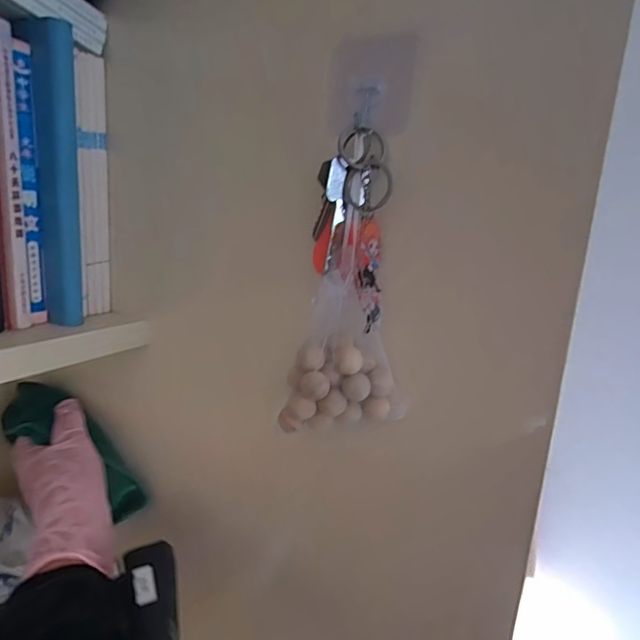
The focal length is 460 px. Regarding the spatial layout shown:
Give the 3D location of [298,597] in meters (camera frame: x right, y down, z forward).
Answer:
(-0.028, 0.358, 0.591)

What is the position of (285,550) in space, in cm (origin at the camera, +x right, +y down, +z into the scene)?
(-4.6, 30.5, 60.5)

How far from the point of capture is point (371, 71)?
0.27m

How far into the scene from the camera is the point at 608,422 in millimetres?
926

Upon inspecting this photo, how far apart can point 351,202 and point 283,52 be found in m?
0.29

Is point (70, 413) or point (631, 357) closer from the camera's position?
point (70, 413)

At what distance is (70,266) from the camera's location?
35.3 cm

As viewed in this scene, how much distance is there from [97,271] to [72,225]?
6.0 cm

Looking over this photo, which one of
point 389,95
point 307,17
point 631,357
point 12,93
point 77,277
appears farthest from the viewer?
point 631,357

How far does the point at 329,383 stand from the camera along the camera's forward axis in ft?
0.92

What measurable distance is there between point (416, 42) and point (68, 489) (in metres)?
0.40

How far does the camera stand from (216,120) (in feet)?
1.64

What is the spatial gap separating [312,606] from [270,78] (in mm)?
634

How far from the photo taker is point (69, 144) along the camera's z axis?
0.34 meters

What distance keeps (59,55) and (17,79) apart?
0.03 meters

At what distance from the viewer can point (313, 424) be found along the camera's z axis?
293mm

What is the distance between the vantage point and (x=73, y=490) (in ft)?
1.20

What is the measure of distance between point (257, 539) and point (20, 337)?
405mm

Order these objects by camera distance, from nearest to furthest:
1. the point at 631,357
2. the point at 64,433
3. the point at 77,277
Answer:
the point at 77,277 < the point at 64,433 < the point at 631,357

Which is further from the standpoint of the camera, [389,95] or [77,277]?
[77,277]

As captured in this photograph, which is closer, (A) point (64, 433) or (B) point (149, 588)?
(B) point (149, 588)

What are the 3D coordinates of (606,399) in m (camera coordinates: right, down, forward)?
(0.592, 0.164, 0.945)

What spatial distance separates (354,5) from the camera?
1.395 ft
